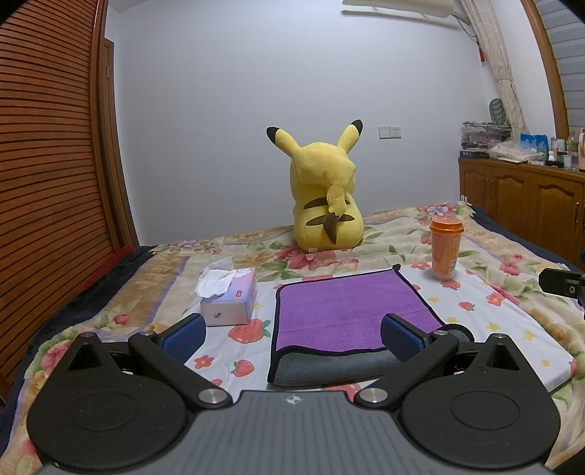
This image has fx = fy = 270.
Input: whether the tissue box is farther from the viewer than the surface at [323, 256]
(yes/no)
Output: no
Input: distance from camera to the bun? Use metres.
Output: I can't spot any bun.
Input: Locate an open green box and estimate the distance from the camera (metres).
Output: I don't see an open green box.
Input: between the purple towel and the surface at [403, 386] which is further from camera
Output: the purple towel
